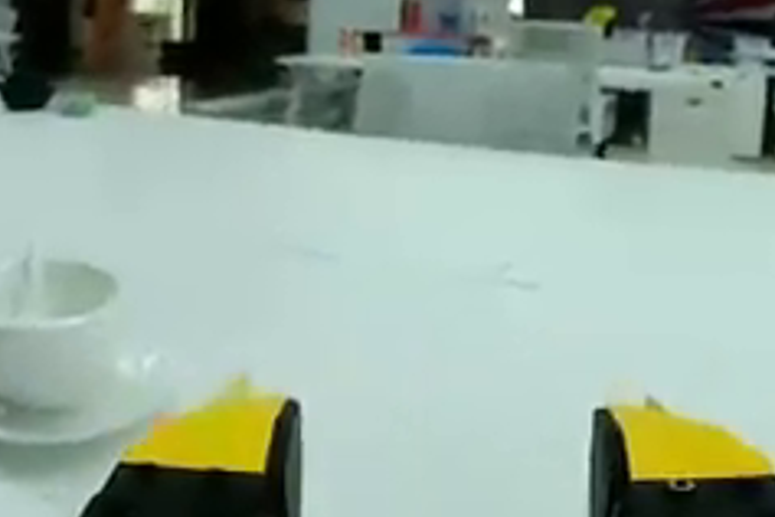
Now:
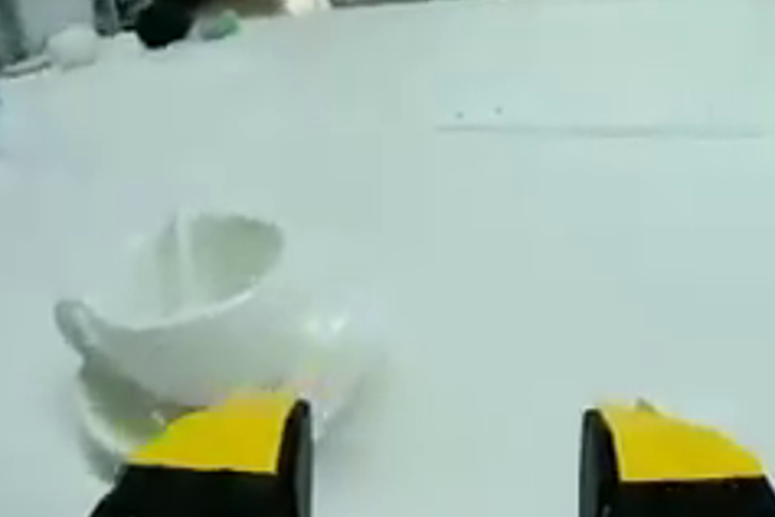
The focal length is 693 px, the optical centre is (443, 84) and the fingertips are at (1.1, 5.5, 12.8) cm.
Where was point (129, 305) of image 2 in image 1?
out of view
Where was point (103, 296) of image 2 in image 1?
out of view
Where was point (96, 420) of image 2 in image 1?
out of view
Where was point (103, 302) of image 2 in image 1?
out of view
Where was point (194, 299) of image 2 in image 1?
[36, 314]
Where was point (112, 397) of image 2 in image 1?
out of view
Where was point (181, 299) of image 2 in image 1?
[23, 312]
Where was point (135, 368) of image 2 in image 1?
out of view
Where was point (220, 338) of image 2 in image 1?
[50, 351]
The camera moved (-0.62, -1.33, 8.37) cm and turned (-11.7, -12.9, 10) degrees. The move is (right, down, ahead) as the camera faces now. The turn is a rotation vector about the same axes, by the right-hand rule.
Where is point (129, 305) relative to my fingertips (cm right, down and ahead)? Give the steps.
In image 1: out of view, so can't triangulate
Depth ≈ 28.4 cm
Right of the camera ≈ -14.5 cm
Down from the camera ≈ 10.2 cm
Offset = (right, down, depth) − fingertips = (-14.5, 10.2, 28.4) − (1.1, 5.5, 12.8) = (-15.6, 4.7, 15.6) cm
Would the fingertips close on that exact spot? no
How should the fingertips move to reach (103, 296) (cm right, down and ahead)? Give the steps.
In image 1: out of view, so can't triangulate
Depth ≈ 27.1 cm
Right of the camera ≈ -15.1 cm
Down from the camera ≈ 9.4 cm
Offset = (right, down, depth) − fingertips = (-15.1, 9.4, 27.1) − (1.1, 5.5, 12.8) = (-16.2, 3.9, 14.3) cm
Would the fingertips close on that exact spot? no
